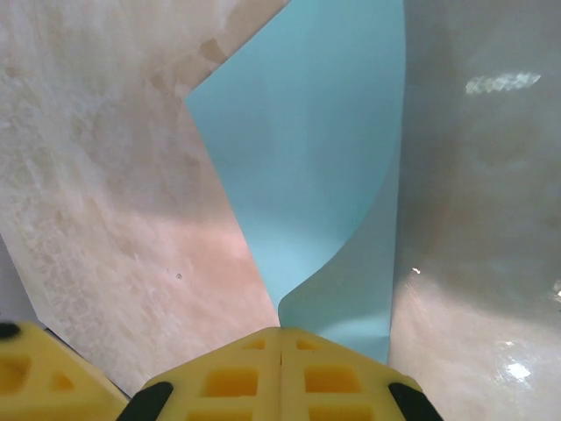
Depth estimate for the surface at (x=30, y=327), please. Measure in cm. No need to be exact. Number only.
10
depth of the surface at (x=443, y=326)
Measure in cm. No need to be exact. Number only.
10
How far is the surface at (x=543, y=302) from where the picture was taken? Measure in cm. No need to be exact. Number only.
8
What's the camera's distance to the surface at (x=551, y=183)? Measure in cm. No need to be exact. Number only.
7
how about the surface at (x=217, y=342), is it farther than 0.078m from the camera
Yes.
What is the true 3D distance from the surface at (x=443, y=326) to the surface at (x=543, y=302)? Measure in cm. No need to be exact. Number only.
3
